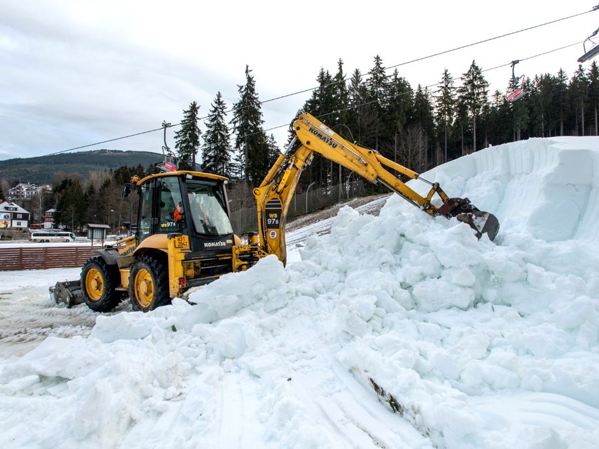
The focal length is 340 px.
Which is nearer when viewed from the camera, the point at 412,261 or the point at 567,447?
the point at 567,447

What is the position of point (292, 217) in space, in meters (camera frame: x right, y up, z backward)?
(-0.58, 0.62, -29.09)

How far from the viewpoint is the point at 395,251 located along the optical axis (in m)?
5.47

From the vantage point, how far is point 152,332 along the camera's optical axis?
4.16m

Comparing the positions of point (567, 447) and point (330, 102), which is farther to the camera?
point (330, 102)

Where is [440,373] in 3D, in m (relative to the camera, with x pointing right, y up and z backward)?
(1.25, -1.33, -3.04)

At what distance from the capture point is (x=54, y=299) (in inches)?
333

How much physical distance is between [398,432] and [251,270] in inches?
116

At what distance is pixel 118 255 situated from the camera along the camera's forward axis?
297 inches

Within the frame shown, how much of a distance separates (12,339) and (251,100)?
33434 mm

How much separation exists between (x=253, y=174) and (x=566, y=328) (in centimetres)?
3465

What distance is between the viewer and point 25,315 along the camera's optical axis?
23.5 feet

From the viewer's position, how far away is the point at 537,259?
4.42 meters

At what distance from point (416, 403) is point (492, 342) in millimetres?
1227

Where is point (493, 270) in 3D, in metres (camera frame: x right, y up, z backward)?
(2.47, -0.59, -4.31)

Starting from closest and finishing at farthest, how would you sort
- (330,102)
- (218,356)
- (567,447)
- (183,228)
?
(567,447)
(218,356)
(183,228)
(330,102)

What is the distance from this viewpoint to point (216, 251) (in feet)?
21.6

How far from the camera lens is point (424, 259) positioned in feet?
15.4

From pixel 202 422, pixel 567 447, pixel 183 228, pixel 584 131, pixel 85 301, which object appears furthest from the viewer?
pixel 584 131

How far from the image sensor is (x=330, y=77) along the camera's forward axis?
37.1 meters

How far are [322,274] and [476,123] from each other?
48670mm

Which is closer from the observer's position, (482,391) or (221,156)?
(482,391)

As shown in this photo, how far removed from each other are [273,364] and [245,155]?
34.7 meters
